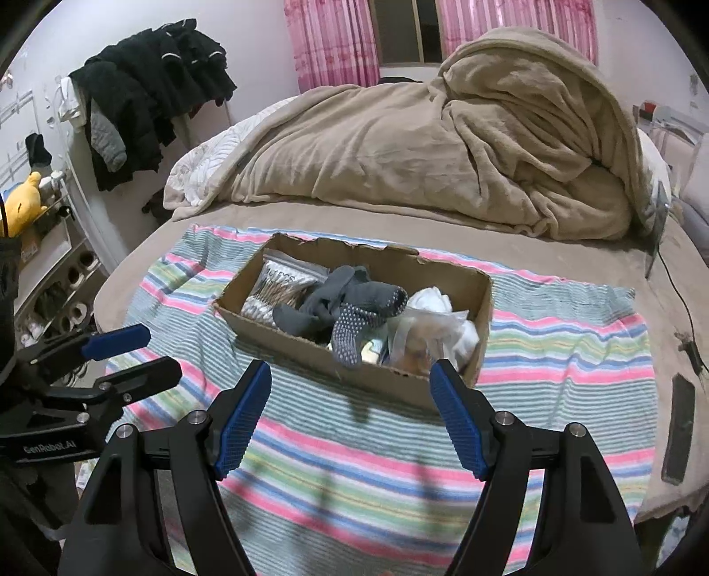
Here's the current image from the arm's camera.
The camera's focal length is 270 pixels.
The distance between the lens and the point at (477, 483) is 16 centimeters.
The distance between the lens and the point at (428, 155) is 43 centimeters.
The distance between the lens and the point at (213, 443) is 7 centimeters.
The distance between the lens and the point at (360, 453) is 21 centimeters.
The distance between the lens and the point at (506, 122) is 35 centimeters.
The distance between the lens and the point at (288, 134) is 59 centimeters.
